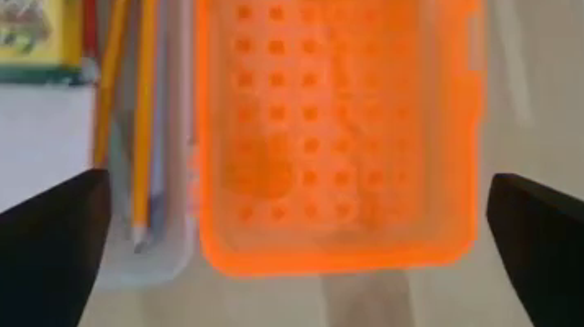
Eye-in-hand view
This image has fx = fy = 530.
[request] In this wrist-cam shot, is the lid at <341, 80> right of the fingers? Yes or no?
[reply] Yes.
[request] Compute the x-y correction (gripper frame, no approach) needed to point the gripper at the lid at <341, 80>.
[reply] Right: 3.8 cm, down: 2.5 cm.
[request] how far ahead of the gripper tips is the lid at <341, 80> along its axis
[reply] Approximately 17.4 cm.
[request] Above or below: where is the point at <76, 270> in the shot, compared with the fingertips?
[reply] Below.
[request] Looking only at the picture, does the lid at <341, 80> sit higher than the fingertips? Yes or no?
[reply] Yes.
